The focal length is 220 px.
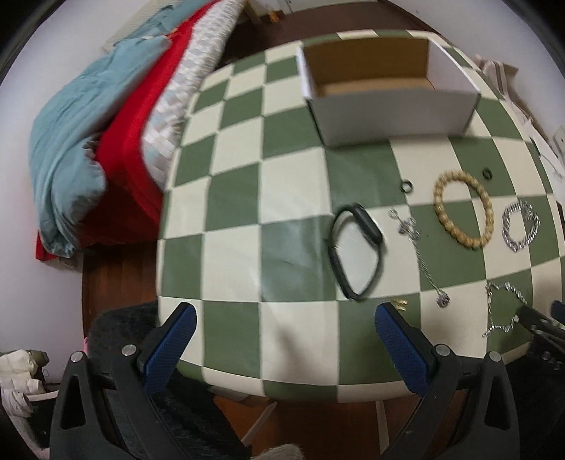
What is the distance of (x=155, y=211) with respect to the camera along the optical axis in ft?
1.492

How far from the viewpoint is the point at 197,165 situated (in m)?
0.289

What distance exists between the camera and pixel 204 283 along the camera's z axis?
0.758ft

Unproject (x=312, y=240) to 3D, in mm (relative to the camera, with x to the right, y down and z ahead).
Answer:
(28, 10, 201)

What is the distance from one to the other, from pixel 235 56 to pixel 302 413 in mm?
2026

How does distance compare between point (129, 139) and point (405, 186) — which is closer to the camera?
point (405, 186)

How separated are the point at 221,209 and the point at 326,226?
0.125 metres

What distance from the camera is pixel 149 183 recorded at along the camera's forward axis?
381mm

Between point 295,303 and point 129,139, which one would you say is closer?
point 295,303

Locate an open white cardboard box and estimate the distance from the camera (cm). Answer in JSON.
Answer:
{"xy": [389, 117], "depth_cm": 17.2}

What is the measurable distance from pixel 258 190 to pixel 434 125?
0.211 meters

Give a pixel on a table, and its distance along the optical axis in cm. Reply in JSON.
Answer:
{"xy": [233, 255], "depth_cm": 22.7}

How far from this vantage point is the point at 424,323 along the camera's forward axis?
14.5cm

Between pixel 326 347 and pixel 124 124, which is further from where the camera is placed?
pixel 124 124

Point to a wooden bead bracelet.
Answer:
[463,211]

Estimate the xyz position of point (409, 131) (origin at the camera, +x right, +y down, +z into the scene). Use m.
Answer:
(0.134, -0.107, 0.186)

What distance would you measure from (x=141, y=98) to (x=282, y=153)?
1.544ft

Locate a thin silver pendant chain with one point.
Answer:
(419, 251)

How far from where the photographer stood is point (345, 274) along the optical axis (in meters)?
0.182

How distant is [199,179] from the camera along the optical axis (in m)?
0.279

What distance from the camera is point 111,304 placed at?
3.189 feet

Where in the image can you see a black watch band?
(357, 248)
